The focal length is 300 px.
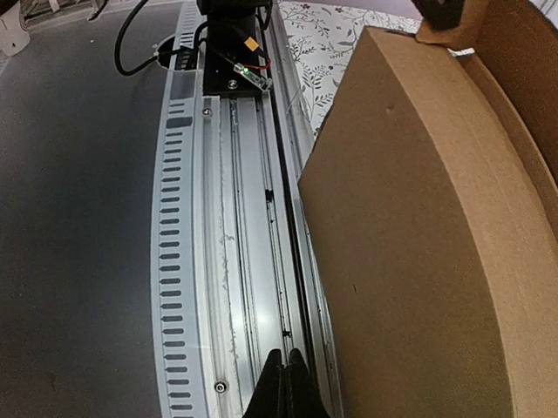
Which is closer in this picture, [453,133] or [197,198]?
[453,133]

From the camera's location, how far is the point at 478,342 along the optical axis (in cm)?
8.4

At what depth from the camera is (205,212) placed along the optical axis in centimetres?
26.9

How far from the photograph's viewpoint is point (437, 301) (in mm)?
108

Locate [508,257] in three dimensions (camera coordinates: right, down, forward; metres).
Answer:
(0.088, 0.019, 0.090)

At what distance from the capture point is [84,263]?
23.4cm

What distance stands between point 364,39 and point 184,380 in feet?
0.88

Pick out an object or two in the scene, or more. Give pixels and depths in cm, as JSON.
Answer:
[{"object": "green light", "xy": [244, 70], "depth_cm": 32.2}, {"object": "slotted aluminium rail", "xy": [244, 218], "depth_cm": 27.2}]

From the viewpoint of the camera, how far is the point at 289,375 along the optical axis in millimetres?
74

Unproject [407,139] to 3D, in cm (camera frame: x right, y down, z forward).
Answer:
(5.4, -2.9, 11.6)

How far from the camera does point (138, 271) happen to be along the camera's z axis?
0.24 meters

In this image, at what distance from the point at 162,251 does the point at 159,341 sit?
0.08 m

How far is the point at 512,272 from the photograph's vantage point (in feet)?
0.29

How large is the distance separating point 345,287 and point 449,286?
109 millimetres

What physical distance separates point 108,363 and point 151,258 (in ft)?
0.34

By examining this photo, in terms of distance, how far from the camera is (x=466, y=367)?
8.8 cm

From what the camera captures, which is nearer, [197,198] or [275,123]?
[197,198]
